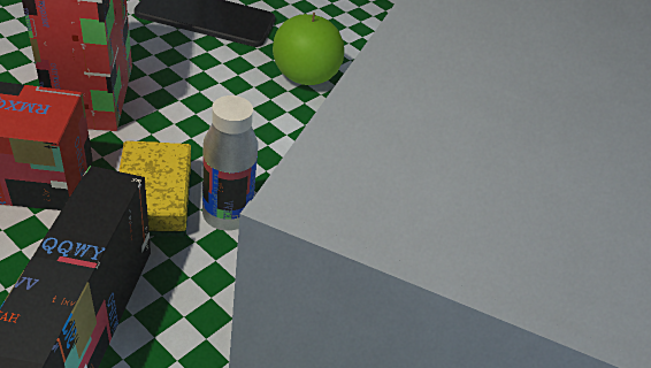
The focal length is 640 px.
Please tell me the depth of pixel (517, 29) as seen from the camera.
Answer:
approximately 39.7 centimetres
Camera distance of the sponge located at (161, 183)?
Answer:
approximately 54.7 centimetres
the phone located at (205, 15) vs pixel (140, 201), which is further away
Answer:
the phone located at (205, 15)
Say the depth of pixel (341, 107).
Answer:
approximately 31.4 centimetres
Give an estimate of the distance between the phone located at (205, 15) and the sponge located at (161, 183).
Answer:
approximately 29.9 centimetres
